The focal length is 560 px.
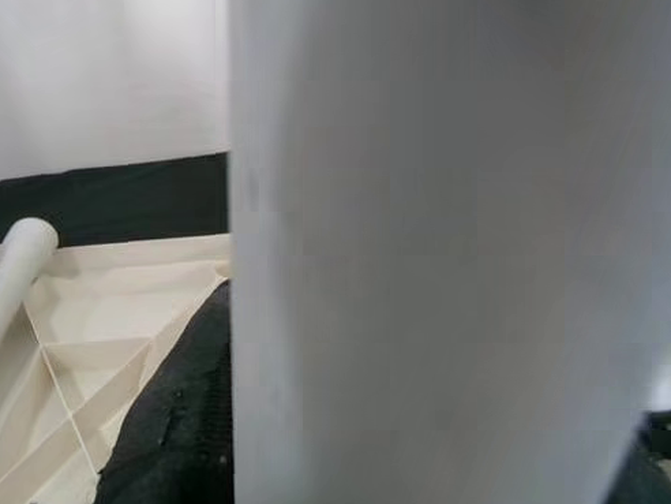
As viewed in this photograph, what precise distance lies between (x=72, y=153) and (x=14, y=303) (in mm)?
365

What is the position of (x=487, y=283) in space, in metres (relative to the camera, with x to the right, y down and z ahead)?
(0.012, 0.003, 0.047)

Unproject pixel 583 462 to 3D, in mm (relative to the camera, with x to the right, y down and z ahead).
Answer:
(25, 21, 57)

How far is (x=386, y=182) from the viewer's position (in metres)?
0.045

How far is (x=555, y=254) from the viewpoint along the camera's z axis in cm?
4.7

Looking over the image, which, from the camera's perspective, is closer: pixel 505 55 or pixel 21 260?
pixel 505 55

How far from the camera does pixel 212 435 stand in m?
0.065

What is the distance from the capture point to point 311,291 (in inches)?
1.93

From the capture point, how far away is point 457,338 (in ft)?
0.157

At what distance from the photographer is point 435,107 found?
43 millimetres

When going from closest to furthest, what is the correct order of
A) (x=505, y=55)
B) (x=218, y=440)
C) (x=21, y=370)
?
(x=505, y=55) → (x=218, y=440) → (x=21, y=370)

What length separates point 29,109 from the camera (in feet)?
2.485

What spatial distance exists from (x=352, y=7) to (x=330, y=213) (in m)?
0.017

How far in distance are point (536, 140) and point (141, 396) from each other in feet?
0.192

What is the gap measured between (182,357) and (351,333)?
0.122 ft

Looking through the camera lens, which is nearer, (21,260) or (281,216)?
(281,216)

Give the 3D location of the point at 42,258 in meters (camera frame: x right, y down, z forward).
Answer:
(-0.295, 0.007, 0.550)

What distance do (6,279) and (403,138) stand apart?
1.793 feet

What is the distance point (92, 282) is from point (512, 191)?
571 millimetres

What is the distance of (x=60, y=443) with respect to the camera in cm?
39.0

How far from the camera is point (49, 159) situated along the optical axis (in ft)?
2.614

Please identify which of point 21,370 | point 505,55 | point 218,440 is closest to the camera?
point 505,55
